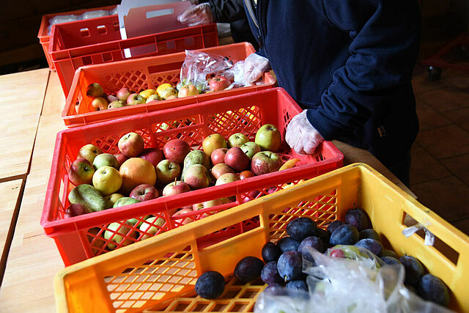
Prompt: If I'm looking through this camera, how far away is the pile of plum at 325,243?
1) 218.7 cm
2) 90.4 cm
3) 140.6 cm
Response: 2

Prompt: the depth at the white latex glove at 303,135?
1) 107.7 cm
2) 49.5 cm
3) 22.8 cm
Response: 1

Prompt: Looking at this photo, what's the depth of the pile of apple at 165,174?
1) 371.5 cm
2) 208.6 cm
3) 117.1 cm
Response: 3

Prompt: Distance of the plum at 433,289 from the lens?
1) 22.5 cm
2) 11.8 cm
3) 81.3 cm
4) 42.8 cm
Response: 3

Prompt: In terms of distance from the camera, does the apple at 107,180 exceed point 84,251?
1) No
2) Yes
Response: 2

